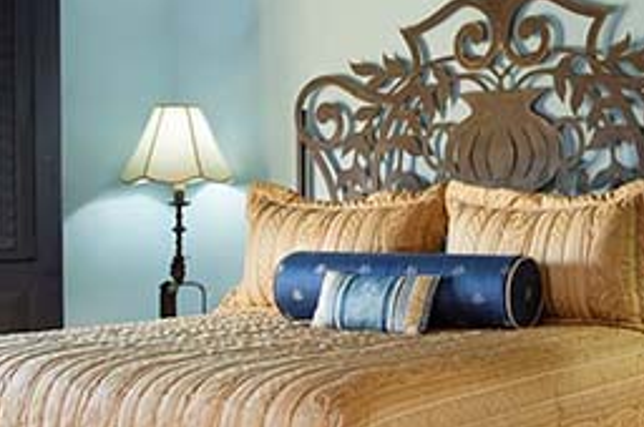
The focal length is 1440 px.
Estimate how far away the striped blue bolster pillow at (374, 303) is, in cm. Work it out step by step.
Endpoints: (317, 296), (431, 305)
Actual span ≈ 33.4 cm
Apparent span = √((431 − 317)² + (305 − 296)²) = 114 px
Distance = focal length × actual span ÷ apparent span = 1440 × 33.4 ÷ 114 = 421.9 cm
